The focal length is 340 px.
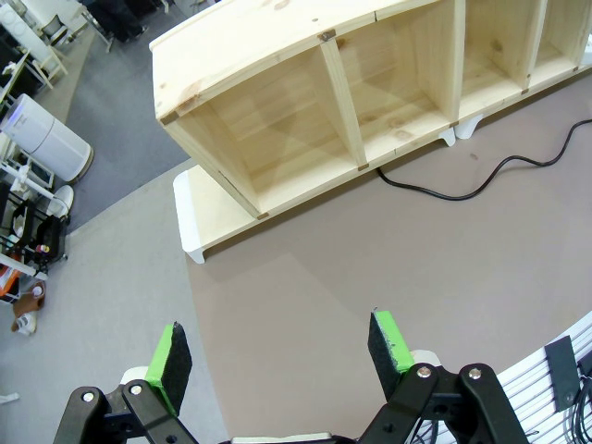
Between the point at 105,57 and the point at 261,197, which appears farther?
the point at 105,57

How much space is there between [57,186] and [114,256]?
1367mm

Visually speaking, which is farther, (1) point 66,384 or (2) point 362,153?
(1) point 66,384

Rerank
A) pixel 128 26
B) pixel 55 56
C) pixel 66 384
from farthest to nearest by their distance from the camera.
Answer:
pixel 55 56 → pixel 128 26 → pixel 66 384

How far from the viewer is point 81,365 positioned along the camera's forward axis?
1689mm

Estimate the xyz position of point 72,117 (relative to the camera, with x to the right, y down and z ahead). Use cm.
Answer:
(-252.9, -124.6, 307.1)

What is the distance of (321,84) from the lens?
449mm

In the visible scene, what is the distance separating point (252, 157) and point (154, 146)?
1.896 meters

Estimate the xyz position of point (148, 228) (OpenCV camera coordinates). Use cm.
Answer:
(-89.1, 0.7, 190.1)

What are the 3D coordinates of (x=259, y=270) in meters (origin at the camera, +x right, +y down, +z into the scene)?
(-0.066, 0.080, 0.611)

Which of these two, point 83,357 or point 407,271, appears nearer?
point 407,271

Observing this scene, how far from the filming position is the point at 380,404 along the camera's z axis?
0.457m

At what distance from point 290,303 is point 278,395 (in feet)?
0.524

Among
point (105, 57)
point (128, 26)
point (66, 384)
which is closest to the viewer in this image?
point (66, 384)

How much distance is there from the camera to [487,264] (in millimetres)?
484

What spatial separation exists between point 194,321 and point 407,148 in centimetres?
133.8

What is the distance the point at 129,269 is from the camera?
1.831 meters

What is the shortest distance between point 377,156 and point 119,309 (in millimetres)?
1779

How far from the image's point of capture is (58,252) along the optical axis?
6.897ft

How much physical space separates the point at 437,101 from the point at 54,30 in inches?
274.68

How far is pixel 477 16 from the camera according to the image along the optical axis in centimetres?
50.0

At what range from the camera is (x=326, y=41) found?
321 mm

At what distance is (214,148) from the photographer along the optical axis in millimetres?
455
